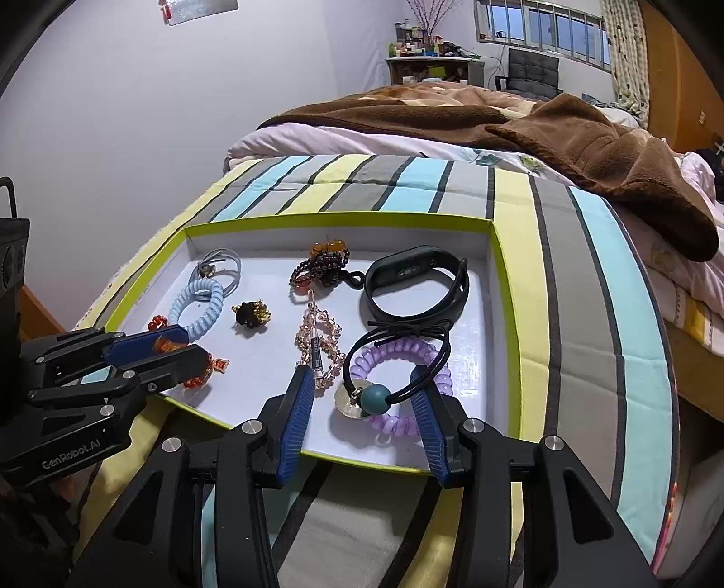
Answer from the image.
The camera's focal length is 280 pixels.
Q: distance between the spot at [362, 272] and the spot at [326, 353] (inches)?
Approx. 2.6 in

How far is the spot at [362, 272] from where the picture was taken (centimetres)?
Approx. 19.1 cm

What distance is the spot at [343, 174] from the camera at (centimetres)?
Approx. 30.0 cm

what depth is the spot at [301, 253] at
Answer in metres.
Approx. 0.216 m

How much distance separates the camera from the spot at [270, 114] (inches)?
Approx. 47.8 in

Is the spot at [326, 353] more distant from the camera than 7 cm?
Yes

